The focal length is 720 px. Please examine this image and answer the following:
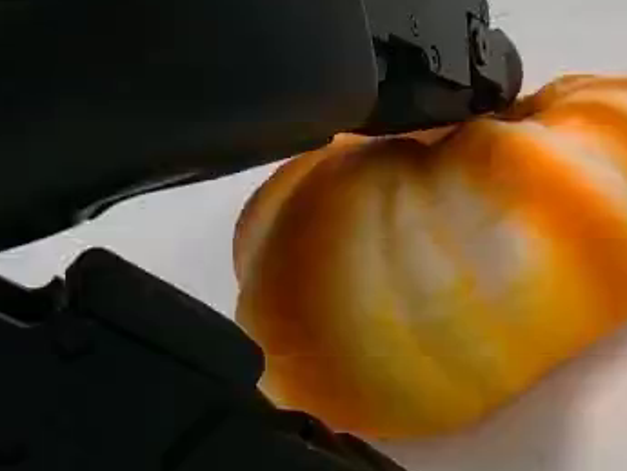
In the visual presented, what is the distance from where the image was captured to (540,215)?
0.133m

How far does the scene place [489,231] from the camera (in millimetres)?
133

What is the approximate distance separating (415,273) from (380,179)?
21 mm

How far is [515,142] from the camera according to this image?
0.138m

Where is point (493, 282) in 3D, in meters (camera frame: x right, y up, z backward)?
(0.034, -0.009, -0.132)

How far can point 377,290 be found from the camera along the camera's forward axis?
0.446 feet

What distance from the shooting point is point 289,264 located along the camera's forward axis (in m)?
0.145

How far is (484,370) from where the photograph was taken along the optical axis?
0.136 m

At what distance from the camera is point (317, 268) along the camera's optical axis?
0.141 m

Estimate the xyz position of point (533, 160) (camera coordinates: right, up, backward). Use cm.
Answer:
(4.2, 1.4, -13.6)

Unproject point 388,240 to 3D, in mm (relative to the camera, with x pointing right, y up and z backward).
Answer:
(14, -1, -137)

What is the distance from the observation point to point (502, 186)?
0.135 m

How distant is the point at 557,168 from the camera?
0.135 m
